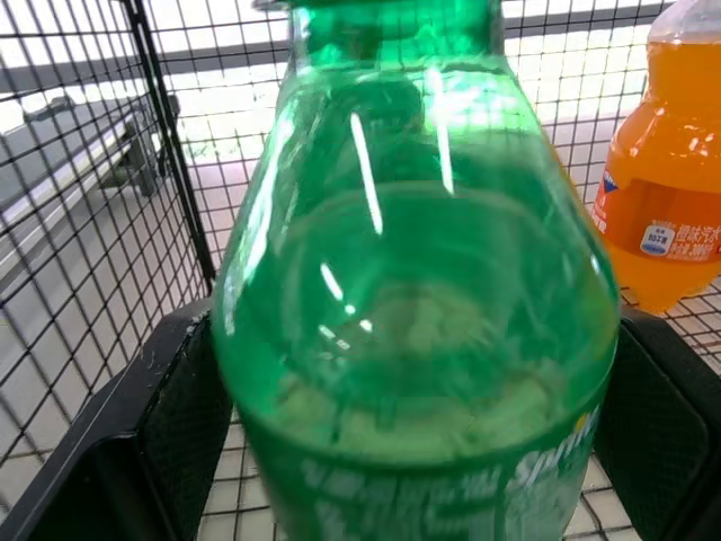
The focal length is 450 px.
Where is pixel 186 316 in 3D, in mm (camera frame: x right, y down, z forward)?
(-30, 7, 76)

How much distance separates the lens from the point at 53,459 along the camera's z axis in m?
0.054

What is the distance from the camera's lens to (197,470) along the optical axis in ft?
0.235

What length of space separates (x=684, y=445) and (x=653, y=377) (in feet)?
0.033

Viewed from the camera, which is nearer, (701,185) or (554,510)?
(554,510)

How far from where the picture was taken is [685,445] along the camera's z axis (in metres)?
0.061

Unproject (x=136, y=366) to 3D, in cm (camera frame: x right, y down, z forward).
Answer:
(-3.3, 1.4, 6.6)

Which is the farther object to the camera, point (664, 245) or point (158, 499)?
point (664, 245)

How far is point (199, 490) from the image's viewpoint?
0.072 m

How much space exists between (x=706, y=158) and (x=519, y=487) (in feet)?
0.557

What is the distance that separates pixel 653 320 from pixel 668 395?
14mm

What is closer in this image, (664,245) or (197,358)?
(197,358)

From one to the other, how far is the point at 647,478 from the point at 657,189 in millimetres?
147

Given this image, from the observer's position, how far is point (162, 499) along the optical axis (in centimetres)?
6.3

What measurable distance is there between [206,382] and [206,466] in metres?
0.015

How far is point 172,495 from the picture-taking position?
6.4cm

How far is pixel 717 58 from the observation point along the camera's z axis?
0.565 feet

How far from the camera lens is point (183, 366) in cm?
6.8

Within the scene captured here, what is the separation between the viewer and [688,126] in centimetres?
17.7

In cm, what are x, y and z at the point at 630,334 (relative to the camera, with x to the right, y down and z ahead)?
(4.4, 1.0, 7.1)
